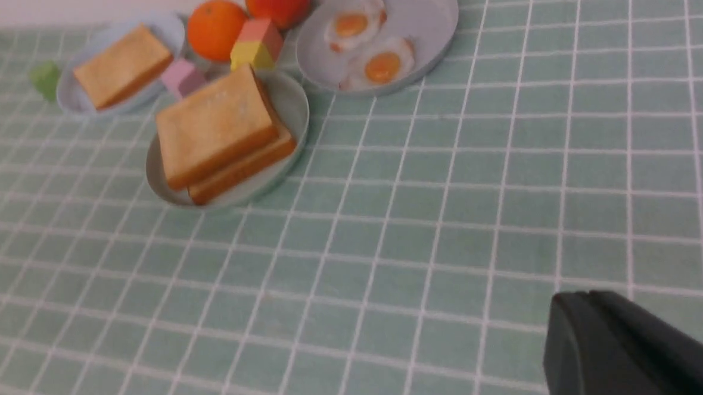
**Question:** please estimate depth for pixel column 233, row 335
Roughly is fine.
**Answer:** 46 centimetres

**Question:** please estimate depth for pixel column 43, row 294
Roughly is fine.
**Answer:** 57 centimetres

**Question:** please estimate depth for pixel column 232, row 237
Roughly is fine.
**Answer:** 53 centimetres

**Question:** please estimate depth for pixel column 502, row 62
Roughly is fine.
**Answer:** 55 centimetres

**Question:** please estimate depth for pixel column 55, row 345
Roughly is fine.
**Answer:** 52 centimetres

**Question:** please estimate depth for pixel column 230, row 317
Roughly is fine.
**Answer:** 47 centimetres

